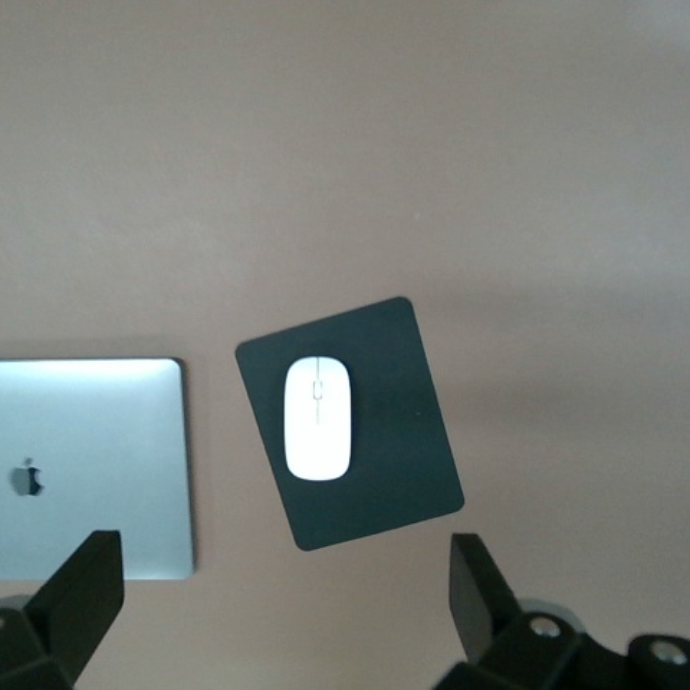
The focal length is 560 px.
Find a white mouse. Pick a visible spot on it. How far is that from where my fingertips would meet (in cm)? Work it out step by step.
Where the fingertips would meet: pixel (285, 561), depth ≈ 16.4 cm
White mouse: pixel (318, 384), depth ≈ 48.6 cm
Ahead = object depth - fingertip depth = 48.6 - 16.4 = 32.2 cm
Right of the fingertips ≈ 0.8 cm
Down from the fingertips ≈ -3.3 cm
Total distance = √(ahead² + right² + down²) = √(32.2² + 0.8² + (-3.3)²) = 32.4 cm
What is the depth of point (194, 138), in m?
0.477
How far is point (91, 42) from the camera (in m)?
0.467
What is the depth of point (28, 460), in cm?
51.2
